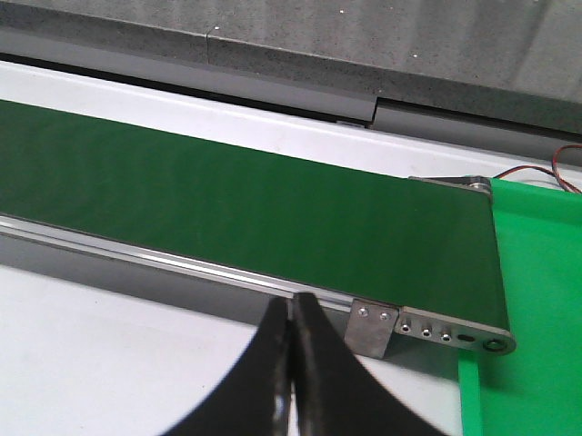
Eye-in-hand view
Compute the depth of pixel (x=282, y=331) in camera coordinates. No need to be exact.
9 cm.
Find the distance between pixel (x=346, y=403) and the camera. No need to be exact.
7 cm.
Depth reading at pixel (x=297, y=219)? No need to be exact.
38 cm.
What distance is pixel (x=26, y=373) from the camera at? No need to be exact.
34 cm.
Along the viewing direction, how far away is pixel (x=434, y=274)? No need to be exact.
34 cm.
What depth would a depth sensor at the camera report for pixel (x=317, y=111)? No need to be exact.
61 cm.
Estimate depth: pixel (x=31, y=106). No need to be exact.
47 cm.
